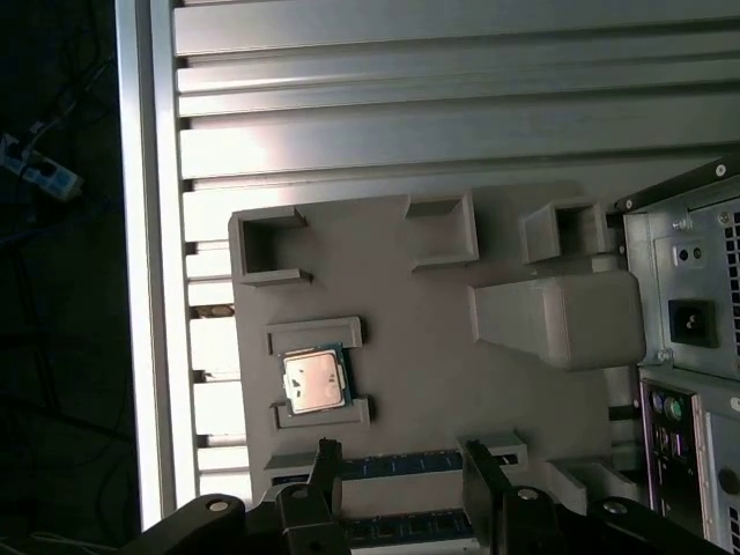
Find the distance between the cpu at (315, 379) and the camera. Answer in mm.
262 millimeters
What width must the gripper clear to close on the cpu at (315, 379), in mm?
36 millimeters
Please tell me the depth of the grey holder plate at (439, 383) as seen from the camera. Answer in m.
0.275 meters
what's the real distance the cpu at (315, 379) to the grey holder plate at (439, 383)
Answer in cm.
7.5 centimeters
